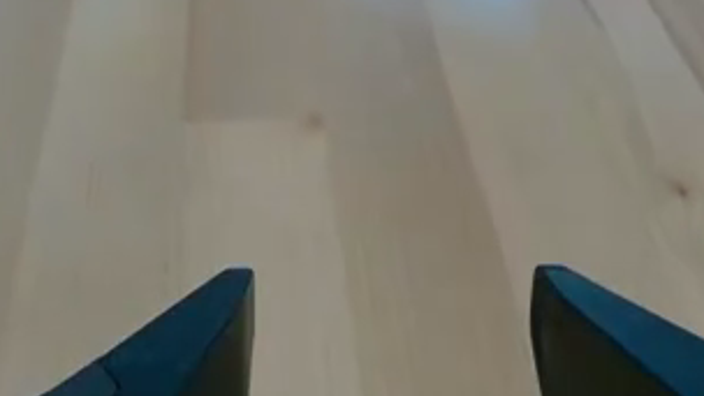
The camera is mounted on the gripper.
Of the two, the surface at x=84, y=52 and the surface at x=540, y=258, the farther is the surface at x=84, y=52.
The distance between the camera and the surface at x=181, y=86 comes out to 26.2 cm.
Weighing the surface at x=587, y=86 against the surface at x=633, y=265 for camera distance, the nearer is the surface at x=633, y=265.
